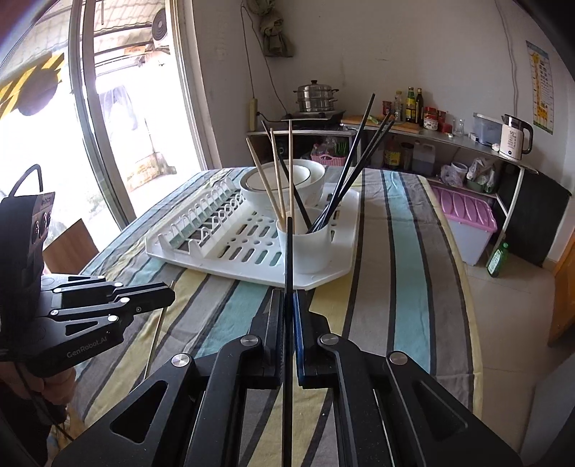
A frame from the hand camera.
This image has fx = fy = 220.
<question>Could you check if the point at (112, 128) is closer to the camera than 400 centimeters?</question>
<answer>Yes.</answer>
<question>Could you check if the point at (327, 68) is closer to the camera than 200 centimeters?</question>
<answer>Yes.</answer>
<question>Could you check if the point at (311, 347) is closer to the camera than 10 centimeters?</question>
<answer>Yes.</answer>
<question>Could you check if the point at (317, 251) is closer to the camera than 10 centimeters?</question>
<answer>No.</answer>
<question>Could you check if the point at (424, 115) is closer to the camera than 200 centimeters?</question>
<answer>Yes.</answer>
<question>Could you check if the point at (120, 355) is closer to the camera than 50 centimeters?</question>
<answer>Yes.</answer>
